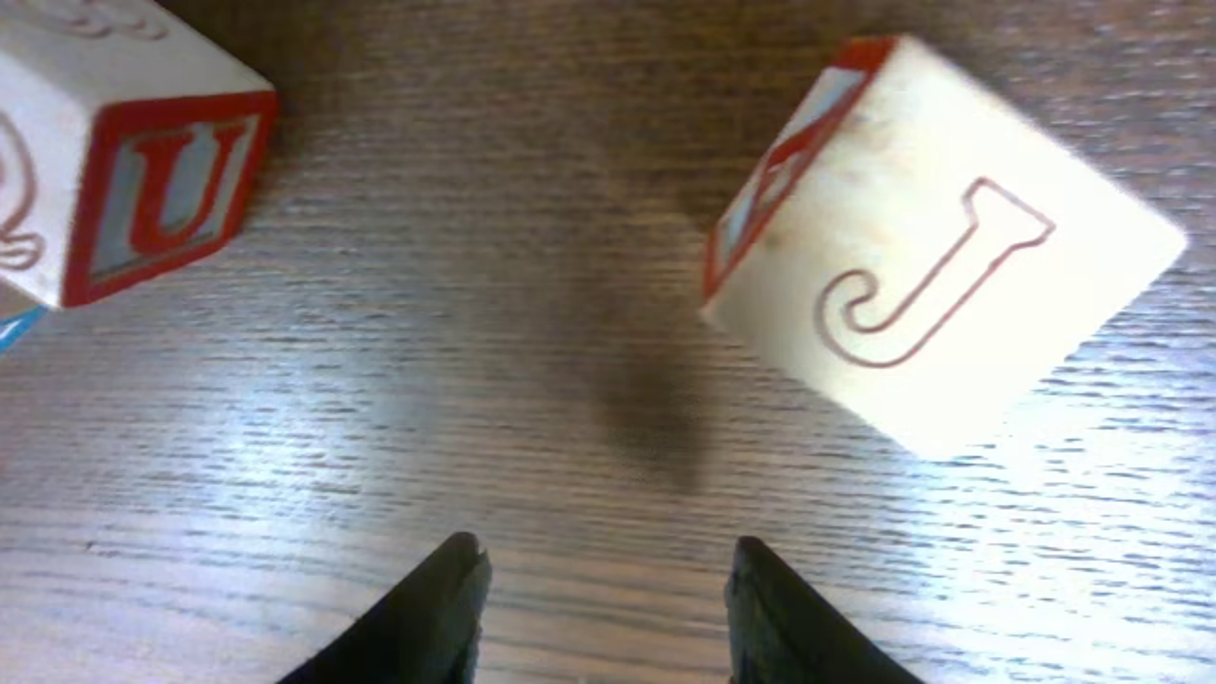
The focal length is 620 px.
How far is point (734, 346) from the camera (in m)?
0.094
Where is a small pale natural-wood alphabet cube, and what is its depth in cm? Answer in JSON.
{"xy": [931, 249], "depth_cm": 5.3}
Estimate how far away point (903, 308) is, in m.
0.056
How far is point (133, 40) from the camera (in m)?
0.075
